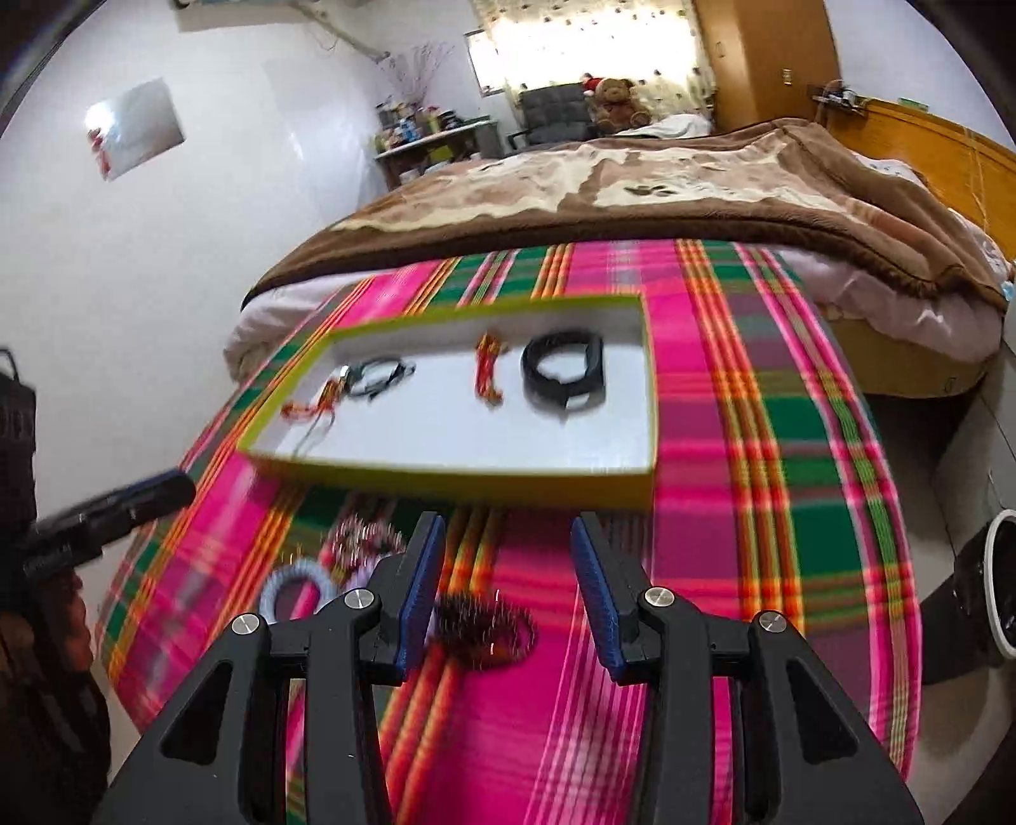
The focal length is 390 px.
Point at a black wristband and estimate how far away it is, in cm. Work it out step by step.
Pixel: (541, 385)
Opposite edges: (523, 371), (603, 367)
Size in the image = √((603 − 523)² + (371 − 367)²) = 80 px
Actual size ≈ 4.9 cm
Distance from the camera = focal length × actual size ÷ size in the image = 390 × 4.9 ÷ 80 = 23.9 cm
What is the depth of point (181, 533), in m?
0.24
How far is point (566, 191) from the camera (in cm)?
82.4
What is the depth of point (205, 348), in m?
1.18
